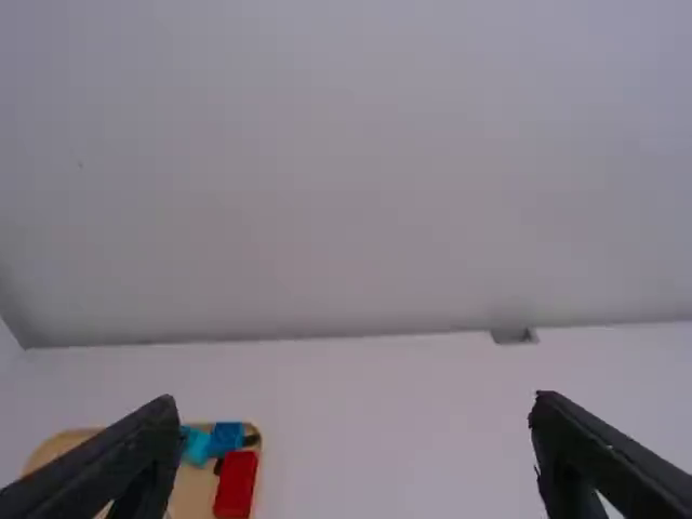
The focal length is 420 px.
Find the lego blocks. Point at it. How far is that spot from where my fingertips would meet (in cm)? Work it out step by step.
Where the fingertips would meet: pixel (357, 416), depth ≈ 9.5 cm
Lego blocks: pixel (236, 484), depth ≈ 43.5 cm
Forward = object depth − fingertip depth = 43.5 − 9.5 = 34.0 cm
Right of the fingertips ≈ -12.4 cm
Down from the fingertips ≈ 19.5 cm
Straight-line distance = √(forward² + right² + down²) = √(34.0² + (-12.4)² + 19.5²) = 41.1 cm
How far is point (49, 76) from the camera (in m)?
0.459
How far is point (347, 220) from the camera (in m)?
0.567
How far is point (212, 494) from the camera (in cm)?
44.5
